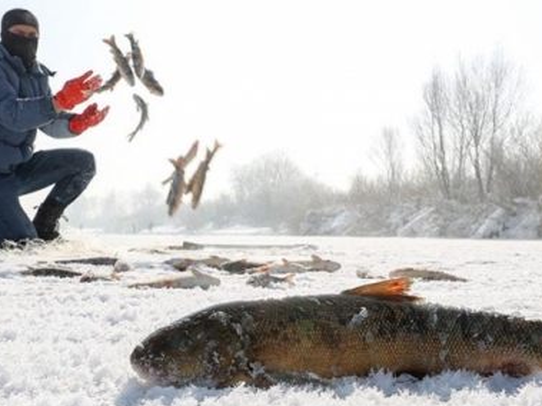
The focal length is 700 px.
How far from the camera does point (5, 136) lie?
6.40 meters

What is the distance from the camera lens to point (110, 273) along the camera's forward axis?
498 cm

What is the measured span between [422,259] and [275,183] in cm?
6813

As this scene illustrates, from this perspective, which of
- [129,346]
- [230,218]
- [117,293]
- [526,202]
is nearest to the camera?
[129,346]

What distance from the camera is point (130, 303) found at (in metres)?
3.43

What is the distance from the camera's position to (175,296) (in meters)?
3.75

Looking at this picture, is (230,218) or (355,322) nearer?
(355,322)

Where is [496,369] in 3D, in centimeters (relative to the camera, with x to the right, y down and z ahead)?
(65, 48, 199)

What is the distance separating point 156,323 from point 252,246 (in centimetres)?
819

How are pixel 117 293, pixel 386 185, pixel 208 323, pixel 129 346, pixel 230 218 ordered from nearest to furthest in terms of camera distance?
1. pixel 208 323
2. pixel 129 346
3. pixel 117 293
4. pixel 386 185
5. pixel 230 218

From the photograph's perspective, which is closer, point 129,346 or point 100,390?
point 100,390

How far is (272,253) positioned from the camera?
8.90 meters

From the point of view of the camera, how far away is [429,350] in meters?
1.97

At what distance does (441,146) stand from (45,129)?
33089 millimetres

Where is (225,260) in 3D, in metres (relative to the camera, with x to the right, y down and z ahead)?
(-0.39, 0.50, 6.03)

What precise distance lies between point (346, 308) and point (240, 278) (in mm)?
3256

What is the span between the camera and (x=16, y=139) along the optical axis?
256 inches

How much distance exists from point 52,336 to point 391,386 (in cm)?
131

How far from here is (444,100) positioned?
125ft

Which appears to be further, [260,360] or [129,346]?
[129,346]

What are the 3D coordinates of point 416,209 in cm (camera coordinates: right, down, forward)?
(746, 33, 3550)

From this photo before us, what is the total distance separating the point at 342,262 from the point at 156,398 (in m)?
5.85

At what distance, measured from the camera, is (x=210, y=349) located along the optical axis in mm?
1872
